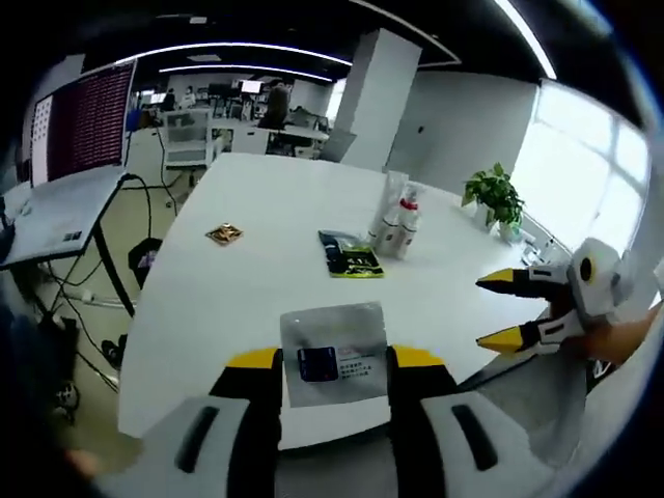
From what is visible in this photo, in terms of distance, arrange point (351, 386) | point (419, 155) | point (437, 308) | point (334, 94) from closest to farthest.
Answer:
point (351, 386), point (437, 308), point (419, 155), point (334, 94)

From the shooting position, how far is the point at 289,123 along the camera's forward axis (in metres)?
3.385

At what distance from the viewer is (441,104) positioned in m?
2.552

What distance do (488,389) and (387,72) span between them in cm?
326.9

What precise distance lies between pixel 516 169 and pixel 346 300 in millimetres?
2677

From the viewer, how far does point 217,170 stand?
715mm

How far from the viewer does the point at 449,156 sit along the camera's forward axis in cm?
259.2

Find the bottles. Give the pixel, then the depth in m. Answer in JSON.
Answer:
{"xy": [394, 219], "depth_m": 0.455}

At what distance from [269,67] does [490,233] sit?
18.923 ft

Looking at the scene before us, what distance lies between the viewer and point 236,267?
0.354 m

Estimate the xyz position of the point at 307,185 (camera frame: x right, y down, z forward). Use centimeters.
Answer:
(-10.2, -23.1, 76.6)

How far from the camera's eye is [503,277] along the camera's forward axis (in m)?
0.191

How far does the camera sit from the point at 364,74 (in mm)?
2201

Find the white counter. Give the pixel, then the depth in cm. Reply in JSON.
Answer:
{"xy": [259, 285], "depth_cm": 33.6}

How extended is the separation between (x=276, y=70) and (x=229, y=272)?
583.8cm

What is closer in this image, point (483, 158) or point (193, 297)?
point (193, 297)

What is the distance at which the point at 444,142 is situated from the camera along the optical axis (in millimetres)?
2631

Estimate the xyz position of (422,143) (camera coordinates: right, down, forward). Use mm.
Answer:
(1382, -1676, 2999)

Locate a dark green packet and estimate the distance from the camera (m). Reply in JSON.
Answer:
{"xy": [351, 254], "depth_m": 0.464}

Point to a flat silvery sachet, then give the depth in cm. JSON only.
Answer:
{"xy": [333, 348], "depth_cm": 11.9}

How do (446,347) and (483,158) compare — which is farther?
(483,158)
